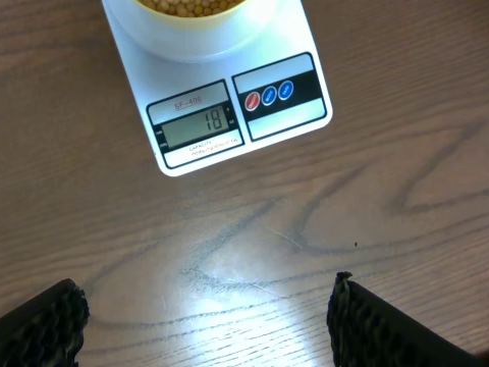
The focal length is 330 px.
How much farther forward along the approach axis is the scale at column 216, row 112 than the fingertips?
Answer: Roughly 19.7 cm ahead of the tips.
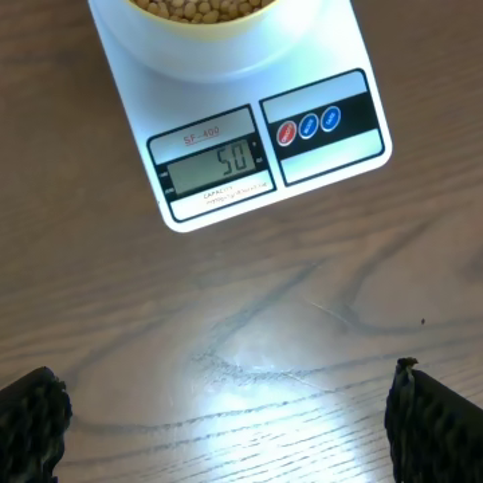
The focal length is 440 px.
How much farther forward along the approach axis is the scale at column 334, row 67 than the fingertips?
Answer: Roughly 21.5 cm ahead of the tips.
